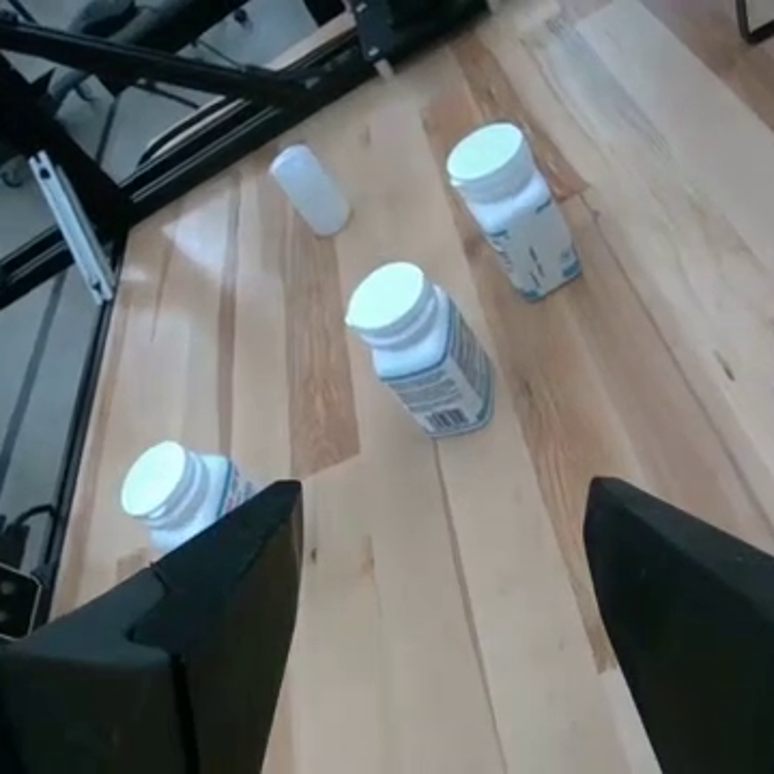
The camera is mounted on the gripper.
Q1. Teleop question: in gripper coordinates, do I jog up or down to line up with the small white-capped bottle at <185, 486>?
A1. Down.

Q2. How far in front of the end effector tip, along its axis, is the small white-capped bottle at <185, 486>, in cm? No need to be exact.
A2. Approximately 19 centimeters.

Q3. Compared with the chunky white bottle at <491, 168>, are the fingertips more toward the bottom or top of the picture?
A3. Bottom.

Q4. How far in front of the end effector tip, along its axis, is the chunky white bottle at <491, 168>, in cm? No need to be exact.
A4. Approximately 25 centimeters.

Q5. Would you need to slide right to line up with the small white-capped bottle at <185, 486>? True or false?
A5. False.

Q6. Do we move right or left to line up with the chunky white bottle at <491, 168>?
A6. Right.

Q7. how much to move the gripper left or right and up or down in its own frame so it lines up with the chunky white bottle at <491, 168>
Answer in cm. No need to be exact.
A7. Right by 4 centimeters, up by 4 centimeters.

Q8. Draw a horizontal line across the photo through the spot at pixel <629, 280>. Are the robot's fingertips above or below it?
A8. Below.

